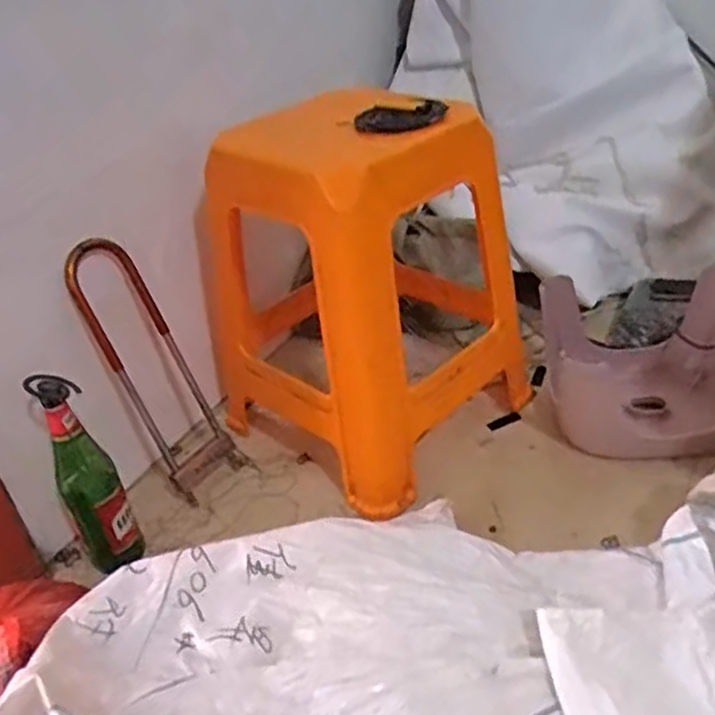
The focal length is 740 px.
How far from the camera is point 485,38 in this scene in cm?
140.6

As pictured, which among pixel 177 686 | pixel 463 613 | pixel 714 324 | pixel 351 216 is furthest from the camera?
pixel 714 324

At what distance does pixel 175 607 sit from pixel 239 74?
0.87m

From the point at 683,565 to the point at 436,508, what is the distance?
292 mm

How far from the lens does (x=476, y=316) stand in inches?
51.78

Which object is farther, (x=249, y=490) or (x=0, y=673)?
(x=249, y=490)

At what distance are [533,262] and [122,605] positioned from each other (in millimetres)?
939

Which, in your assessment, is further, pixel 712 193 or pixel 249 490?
pixel 712 193

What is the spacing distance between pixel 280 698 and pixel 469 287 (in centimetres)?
81.9

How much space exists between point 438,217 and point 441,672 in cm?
82.7

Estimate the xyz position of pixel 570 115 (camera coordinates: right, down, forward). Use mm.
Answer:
(408, -464, 1423)

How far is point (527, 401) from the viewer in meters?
1.17

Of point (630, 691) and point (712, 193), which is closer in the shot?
point (630, 691)

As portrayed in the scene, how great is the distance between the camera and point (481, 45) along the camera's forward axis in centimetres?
141.7

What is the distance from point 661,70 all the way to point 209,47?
33.98 inches

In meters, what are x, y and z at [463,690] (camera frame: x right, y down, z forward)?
(0.100, 0.312, 0.697)

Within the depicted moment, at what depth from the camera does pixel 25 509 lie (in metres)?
1.19

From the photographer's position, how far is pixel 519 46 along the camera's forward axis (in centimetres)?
140.3

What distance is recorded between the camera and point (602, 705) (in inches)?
27.25

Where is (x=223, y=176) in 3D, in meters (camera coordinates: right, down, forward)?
(-0.203, -0.273, 1.123)

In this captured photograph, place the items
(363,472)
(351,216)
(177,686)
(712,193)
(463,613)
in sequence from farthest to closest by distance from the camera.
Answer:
(712,193), (363,472), (351,216), (463,613), (177,686)

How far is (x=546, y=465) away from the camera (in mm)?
1050

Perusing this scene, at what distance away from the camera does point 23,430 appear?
43.26 inches
